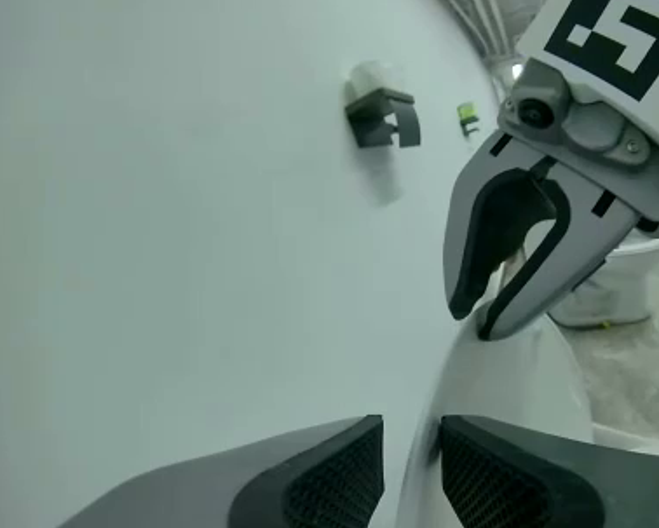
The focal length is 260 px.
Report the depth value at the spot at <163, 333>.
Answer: ~28.3 cm
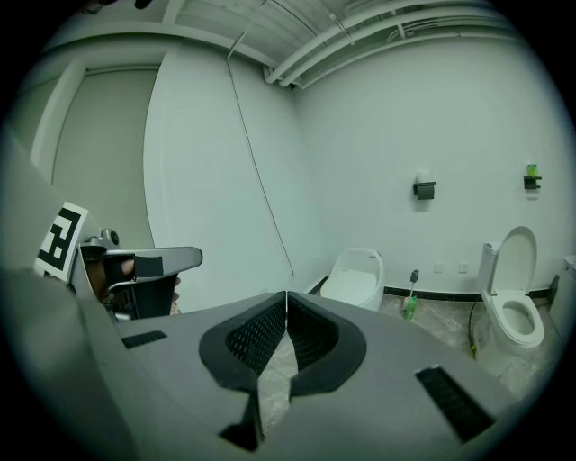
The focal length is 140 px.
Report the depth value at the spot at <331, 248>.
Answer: ~161.4 cm
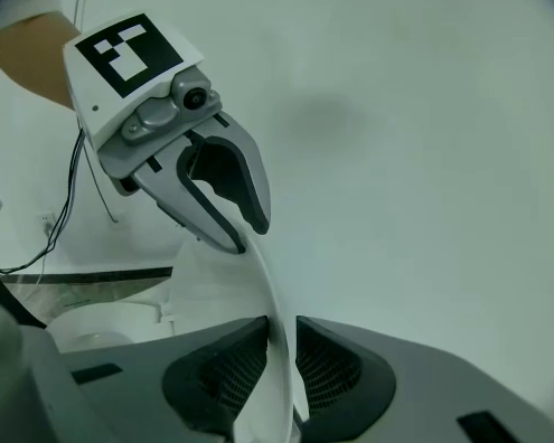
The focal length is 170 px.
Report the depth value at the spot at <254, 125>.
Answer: ~55.8 cm
